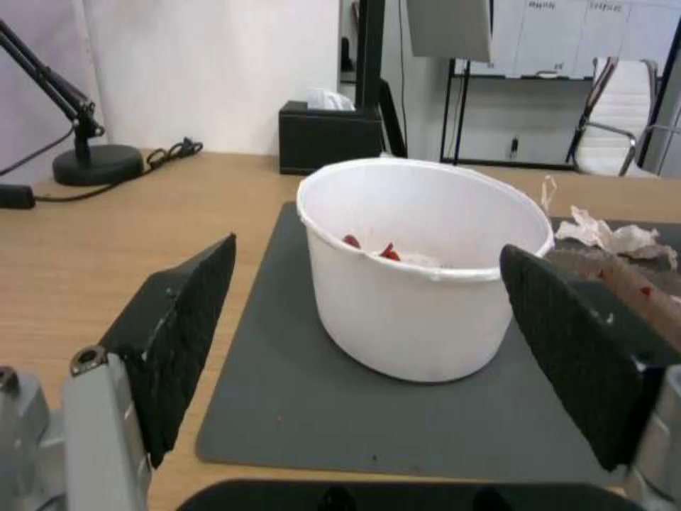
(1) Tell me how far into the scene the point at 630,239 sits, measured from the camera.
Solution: 46 cm
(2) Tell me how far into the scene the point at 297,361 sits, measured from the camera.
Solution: 31 cm
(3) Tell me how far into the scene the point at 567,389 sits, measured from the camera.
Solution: 9 cm
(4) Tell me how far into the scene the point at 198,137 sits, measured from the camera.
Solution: 80 cm
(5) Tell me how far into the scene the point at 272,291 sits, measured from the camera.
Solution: 39 cm
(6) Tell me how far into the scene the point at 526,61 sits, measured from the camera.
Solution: 261 cm
